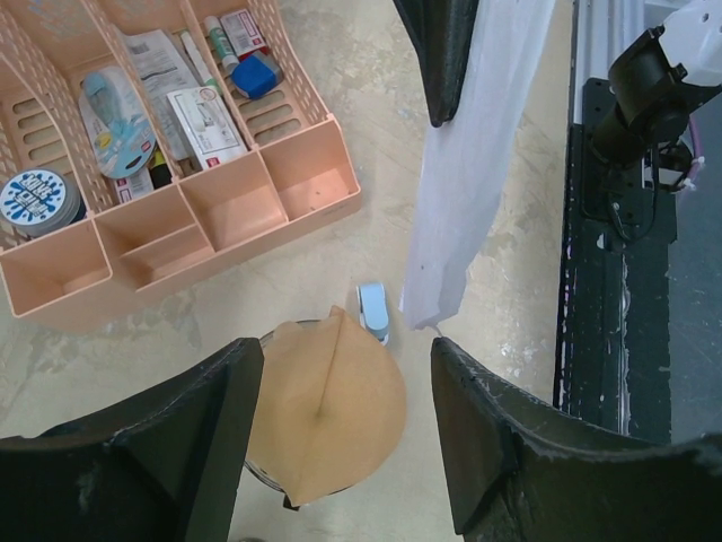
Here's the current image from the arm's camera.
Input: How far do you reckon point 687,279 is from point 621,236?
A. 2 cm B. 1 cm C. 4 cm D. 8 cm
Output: D. 8 cm
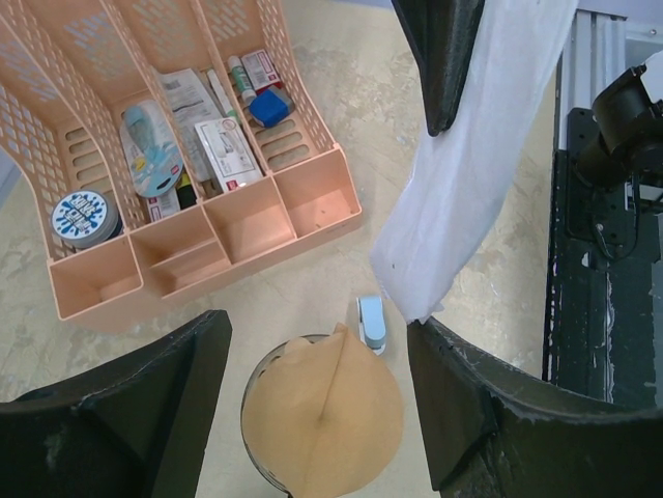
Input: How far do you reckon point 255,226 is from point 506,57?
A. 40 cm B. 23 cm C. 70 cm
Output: A. 40 cm
